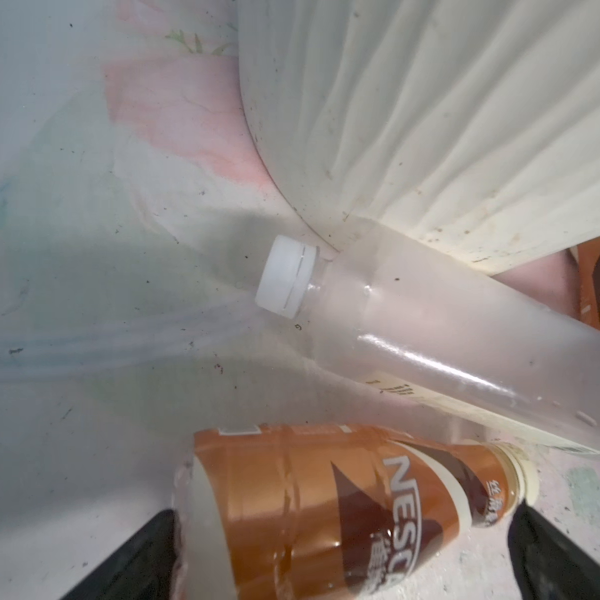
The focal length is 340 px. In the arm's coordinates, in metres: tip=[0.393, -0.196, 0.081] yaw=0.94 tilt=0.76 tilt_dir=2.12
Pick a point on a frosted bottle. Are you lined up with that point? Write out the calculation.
Frosted bottle: pixel (473, 343)
Where the gripper would land, going straight down: (340, 522)
Gap right in the image ≈ 0.063 m
Gap up in the image ≈ 0.053 m
Image right, in the arm's axes = (cos(yaw), sin(yaw)) = (cos(0.94), sin(0.94)) = (0.590, 0.808)
Image up, in the arm's axes = (-sin(yaw), cos(yaw)) = (-0.808, 0.590)
Move = gap right × image right + gap up × image up = 0.063 × (0.590, 0.808) + 0.053 × (-0.808, 0.590) = (-0.006, 0.082) m
Goal = tip + move = (0.393, -0.196) + (-0.006, 0.082) = (0.387, -0.114) m
Length of the move = √((-0.006)² + 0.082²) = 0.082 m
Lined up (within 0.02 m)? 0.082 ≥ 0.02, so no
